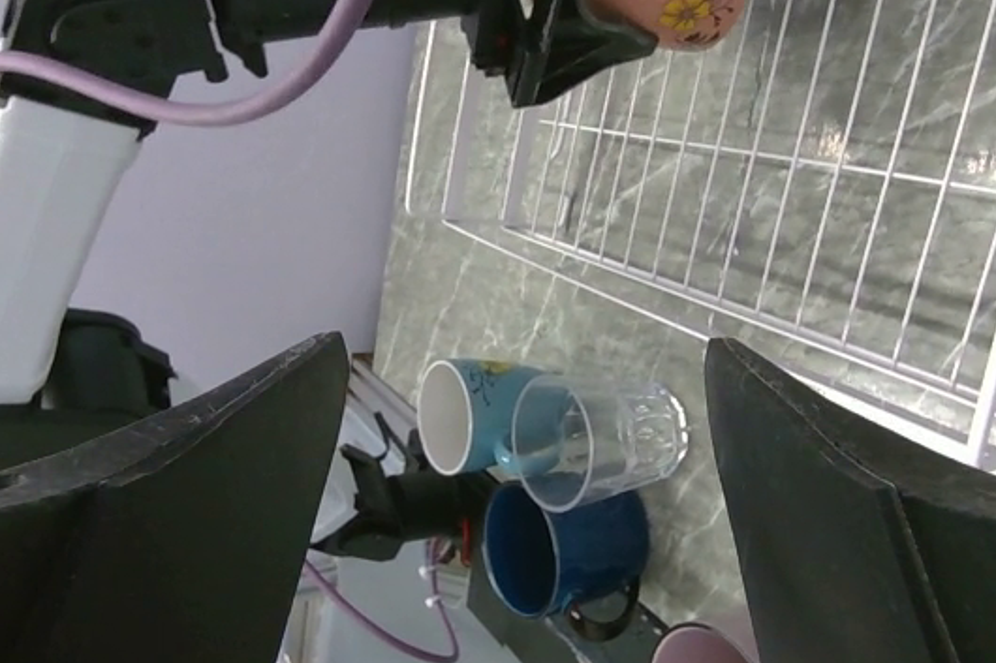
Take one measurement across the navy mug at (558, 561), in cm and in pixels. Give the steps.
Actual size ≈ 11.0 cm
Endpoints: (486, 556), (643, 568)
Size in the image = √((643 − 486)² + (568 − 556)²) = 157 px
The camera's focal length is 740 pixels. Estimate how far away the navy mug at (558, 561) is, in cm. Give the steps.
Distance from the camera = focal length × actual size / size in the image = 740 × 11.0 / 157 = 51.8 cm
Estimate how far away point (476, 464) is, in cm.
52.3
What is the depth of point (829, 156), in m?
0.410
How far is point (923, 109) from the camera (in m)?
0.368
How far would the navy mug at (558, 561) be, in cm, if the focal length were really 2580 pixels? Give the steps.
Distance from the camera = focal length × actual size / size in the image = 2580 × 11.0 / 157 = 180.8 cm
